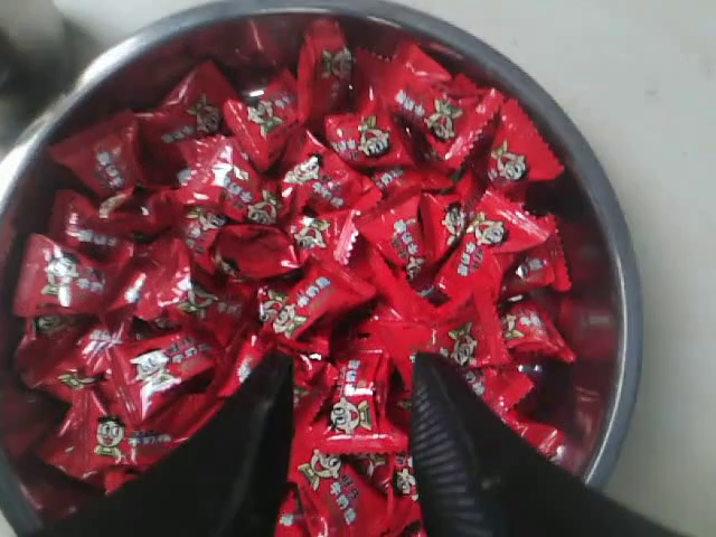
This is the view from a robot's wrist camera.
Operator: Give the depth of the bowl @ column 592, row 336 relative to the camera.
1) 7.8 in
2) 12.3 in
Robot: 1
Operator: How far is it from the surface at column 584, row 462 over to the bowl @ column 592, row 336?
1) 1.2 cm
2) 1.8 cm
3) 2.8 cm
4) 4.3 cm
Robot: 4
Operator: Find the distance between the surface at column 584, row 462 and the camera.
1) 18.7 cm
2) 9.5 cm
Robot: 1
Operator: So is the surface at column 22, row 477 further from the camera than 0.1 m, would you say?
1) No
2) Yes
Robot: 2
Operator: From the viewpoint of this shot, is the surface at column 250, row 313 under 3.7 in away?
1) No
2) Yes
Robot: 1
